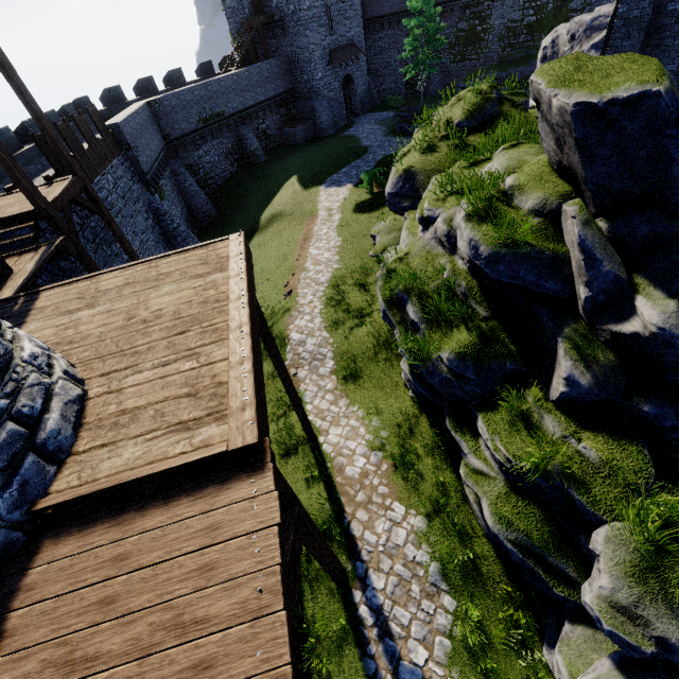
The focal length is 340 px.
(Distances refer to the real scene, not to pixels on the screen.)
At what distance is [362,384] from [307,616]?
6.11 metres

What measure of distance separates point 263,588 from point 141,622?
989mm

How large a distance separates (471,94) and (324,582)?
15.9 m

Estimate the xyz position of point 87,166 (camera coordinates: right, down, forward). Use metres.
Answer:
(-10.63, -7.32, 14.32)

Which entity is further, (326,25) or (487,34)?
(487,34)

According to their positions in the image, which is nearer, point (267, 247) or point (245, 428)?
point (245, 428)

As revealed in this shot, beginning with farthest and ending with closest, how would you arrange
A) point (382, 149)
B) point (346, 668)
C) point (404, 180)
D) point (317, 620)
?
point (382, 149), point (404, 180), point (317, 620), point (346, 668)

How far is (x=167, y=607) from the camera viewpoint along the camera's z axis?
271cm

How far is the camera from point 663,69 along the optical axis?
192 inches

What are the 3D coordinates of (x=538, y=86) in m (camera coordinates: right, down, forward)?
(3.59, -4.56, 6.12)

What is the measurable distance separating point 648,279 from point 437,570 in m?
6.71

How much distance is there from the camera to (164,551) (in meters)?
3.02

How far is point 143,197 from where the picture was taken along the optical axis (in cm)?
1942

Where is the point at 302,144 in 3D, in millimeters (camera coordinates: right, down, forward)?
(-3682, -19586, 34156)

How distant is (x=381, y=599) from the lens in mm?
7070

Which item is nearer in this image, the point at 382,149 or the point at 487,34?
the point at 382,149

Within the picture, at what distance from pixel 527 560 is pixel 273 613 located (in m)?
5.32

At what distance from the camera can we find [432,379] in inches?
307

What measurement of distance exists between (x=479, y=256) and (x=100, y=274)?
7.72 metres

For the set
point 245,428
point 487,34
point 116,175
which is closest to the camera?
point 245,428

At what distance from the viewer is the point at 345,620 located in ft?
23.0

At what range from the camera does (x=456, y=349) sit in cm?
708

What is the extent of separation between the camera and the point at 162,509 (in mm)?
3299
